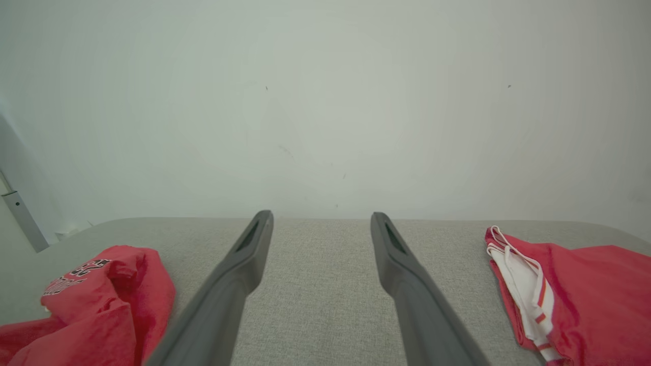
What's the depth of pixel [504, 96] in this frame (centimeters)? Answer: 50.9
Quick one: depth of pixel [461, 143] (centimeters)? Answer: 56.2
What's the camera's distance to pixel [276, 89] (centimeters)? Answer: 57.9
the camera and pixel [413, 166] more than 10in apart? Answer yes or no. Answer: yes
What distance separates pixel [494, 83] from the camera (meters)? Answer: 0.502
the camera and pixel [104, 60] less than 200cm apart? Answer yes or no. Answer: yes
